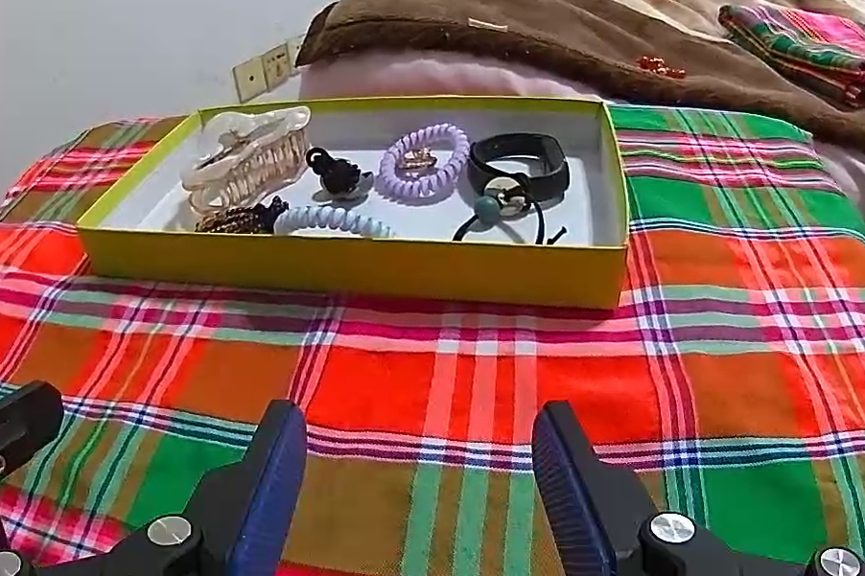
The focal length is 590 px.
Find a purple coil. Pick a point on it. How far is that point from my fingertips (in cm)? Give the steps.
Where the fingertips would meet: pixel (419, 431), depth ≈ 12.9 cm
Purple coil: pixel (421, 190), depth ≈ 31.5 cm
Ahead = object depth - fingertip depth = 31.5 - 12.9 = 18.6 cm
Right of the fingertips ≈ 0.3 cm
Down from the fingertips ≈ -7.9 cm
Distance = sqrt(ahead^2 + right^2 + down^2) = sqrt(18.6^2 + 0.3^2 + (-7.9)^2) = 20.2 cm
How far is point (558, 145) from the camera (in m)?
0.320
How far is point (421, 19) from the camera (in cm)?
56.2
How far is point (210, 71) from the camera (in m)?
1.172
